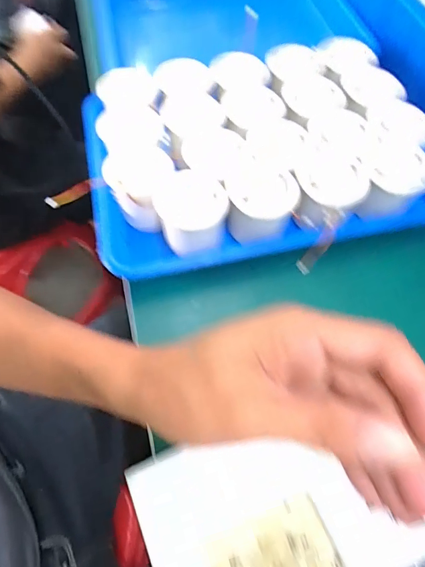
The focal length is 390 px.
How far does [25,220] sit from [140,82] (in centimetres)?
38.9

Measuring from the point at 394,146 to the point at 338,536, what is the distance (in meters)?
0.312

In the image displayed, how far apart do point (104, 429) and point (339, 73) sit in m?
0.463

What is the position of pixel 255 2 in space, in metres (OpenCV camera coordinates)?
(0.072, -0.475, 0.666)

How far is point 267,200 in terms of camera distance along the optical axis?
12.60 inches

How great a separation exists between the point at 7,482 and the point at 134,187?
0.309 m

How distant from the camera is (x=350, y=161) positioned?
343 mm

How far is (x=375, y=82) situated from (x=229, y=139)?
17.2cm

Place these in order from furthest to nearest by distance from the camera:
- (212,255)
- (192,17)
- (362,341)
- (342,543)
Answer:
(192,17), (212,255), (342,543), (362,341)

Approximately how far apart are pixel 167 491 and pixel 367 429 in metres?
0.141

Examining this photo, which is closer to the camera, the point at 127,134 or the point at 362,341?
the point at 362,341

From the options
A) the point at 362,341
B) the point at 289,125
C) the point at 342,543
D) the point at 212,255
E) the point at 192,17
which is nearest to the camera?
the point at 362,341

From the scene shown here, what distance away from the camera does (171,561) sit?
8.88 inches

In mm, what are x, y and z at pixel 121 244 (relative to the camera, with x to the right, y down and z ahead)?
(-81, -35, 351)

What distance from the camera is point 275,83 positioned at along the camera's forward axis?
0.401m

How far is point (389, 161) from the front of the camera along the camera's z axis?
1.134 feet

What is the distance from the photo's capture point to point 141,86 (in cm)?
40.9

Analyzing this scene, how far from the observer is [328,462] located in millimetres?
246

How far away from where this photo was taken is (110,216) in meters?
0.354

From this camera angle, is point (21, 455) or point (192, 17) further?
point (192, 17)

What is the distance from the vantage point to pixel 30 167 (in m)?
0.643

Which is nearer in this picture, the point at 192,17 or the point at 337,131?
the point at 337,131

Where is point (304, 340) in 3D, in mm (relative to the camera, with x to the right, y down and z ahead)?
(42, 26, 181)
